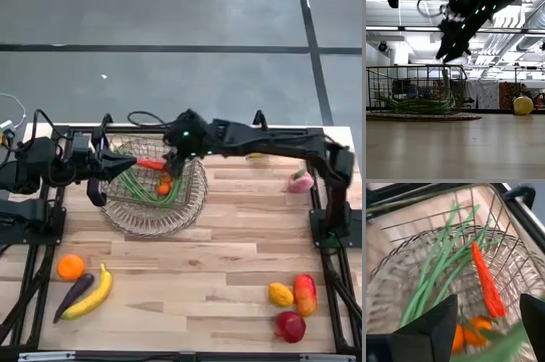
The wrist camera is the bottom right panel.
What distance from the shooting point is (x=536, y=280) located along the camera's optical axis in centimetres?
28.2

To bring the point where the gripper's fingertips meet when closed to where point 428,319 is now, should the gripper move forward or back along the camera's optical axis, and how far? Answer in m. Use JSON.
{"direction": "back", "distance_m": 0.036}

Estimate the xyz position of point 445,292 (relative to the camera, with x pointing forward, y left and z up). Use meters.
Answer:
(0.298, 0.017, -0.037)

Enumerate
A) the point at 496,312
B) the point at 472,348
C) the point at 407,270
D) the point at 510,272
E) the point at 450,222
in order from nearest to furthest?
the point at 496,312, the point at 472,348, the point at 510,272, the point at 407,270, the point at 450,222

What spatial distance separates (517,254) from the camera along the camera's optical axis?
12.20 inches

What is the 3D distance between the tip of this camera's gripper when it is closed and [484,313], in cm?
17.4

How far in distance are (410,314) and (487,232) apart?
0.220m

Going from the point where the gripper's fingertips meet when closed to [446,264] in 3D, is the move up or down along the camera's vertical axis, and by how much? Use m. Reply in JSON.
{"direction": "up", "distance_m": 0.033}

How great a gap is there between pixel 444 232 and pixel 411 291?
14.4 centimetres

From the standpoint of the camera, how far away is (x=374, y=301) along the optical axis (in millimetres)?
312

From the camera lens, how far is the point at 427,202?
1.342 feet

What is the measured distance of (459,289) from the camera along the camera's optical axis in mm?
296

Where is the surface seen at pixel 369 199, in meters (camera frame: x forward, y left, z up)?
(0.400, 0.199, 0.170)

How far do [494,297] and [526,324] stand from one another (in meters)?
0.137

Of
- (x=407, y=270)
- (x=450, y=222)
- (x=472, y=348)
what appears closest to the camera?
(x=472, y=348)

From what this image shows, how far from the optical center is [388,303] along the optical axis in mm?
306

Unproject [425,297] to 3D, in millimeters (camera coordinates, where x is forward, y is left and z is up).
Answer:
(282, 50, -42)

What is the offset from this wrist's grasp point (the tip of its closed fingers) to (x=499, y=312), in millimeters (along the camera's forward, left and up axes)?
(115, -37, -38)

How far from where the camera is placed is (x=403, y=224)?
0.387 meters

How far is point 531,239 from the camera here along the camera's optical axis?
318 mm

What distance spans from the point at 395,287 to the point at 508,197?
1.034ft

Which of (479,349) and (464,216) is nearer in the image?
(479,349)

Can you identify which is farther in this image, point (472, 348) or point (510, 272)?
point (510, 272)

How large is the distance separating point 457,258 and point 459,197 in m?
0.180

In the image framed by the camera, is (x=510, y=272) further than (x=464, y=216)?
No

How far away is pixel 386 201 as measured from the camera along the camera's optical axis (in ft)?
1.361

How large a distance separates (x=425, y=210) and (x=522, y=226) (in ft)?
0.766
